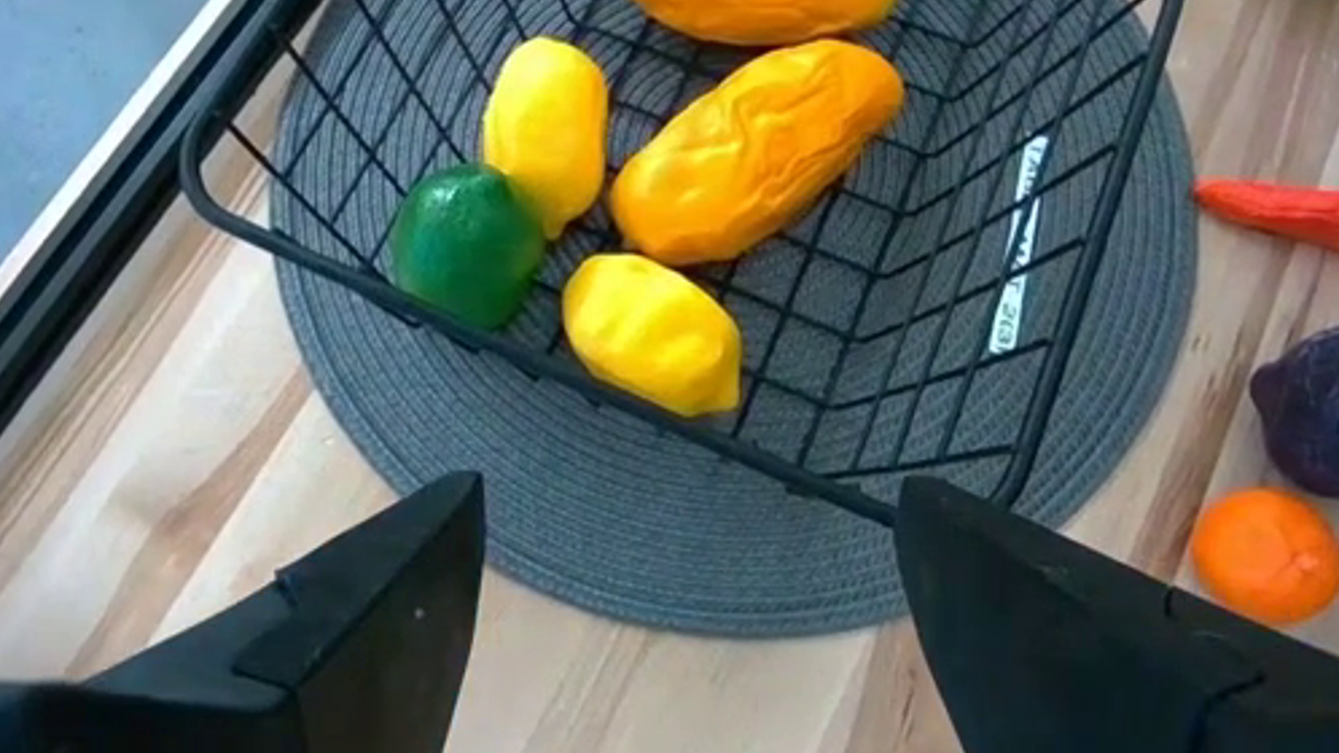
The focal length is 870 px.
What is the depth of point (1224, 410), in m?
0.322
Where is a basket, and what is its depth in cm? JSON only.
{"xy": [877, 299], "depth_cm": 33.4}
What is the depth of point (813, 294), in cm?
33.5
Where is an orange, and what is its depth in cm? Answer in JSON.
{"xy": [1265, 547], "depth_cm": 28.3}
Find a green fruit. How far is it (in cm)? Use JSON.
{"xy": [466, 227], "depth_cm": 27.9}
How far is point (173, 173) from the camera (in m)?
0.347
